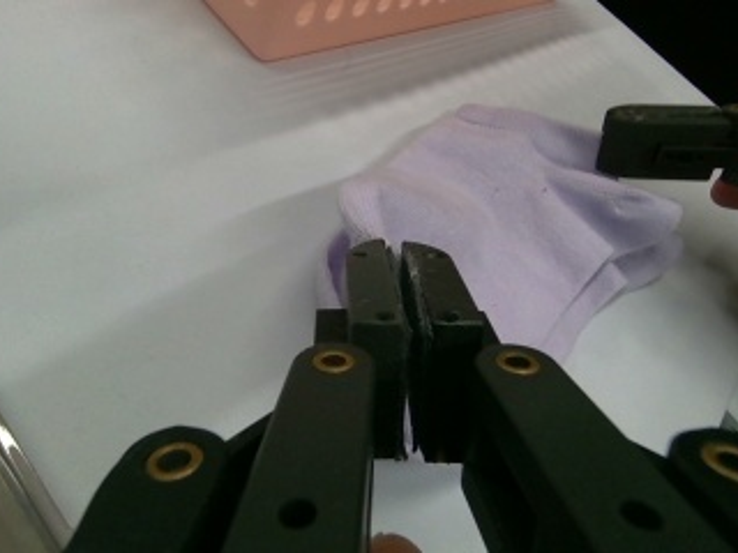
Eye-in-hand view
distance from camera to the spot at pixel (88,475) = 10.3 centimeters
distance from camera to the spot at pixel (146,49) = 16.9 centimeters
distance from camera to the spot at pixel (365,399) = 6.5 centimeters
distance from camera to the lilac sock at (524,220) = 19.8 centimeters
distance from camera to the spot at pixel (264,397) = 12.8 centimeters
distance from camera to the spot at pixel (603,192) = 20.4 centimeters
